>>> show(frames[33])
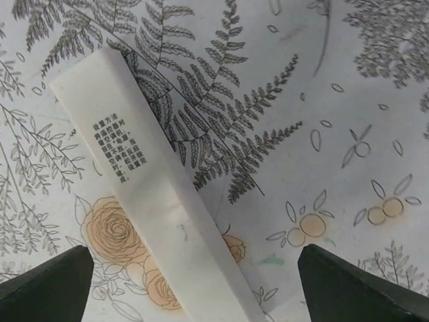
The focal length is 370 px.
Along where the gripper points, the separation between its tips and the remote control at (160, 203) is 23 mm.
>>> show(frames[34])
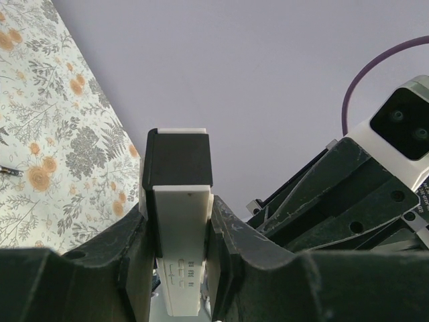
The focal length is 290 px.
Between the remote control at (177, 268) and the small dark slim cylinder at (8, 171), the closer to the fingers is the remote control.
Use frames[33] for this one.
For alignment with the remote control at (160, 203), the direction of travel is left.
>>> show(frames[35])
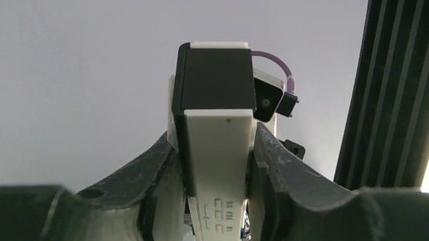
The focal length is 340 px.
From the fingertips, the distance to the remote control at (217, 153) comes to 44 mm.
